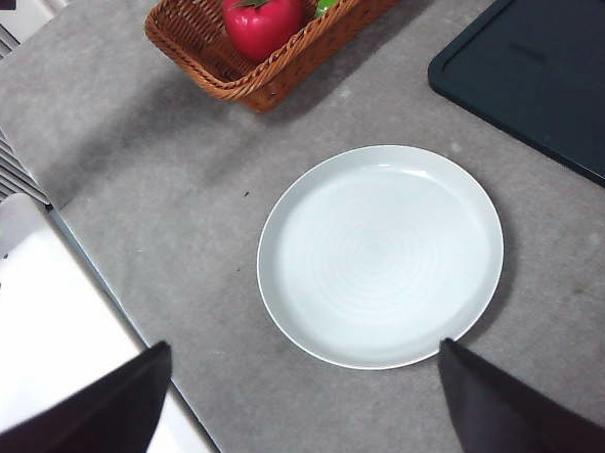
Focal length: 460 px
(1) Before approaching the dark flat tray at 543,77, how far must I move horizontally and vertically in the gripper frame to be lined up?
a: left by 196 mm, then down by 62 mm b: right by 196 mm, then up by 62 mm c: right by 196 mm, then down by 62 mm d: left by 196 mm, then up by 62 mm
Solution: b
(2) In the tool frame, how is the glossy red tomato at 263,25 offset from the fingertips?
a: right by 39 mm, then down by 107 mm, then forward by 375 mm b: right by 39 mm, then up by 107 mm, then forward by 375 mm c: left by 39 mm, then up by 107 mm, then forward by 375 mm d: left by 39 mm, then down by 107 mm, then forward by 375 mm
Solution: c
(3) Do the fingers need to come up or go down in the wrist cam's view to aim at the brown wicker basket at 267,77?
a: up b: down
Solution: a
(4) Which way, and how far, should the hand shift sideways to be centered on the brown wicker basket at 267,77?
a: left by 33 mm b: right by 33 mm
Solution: a
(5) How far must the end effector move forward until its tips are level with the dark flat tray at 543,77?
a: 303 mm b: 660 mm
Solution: a
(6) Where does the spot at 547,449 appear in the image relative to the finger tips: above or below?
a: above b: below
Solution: b
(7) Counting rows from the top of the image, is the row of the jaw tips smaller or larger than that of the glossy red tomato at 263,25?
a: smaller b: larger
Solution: b
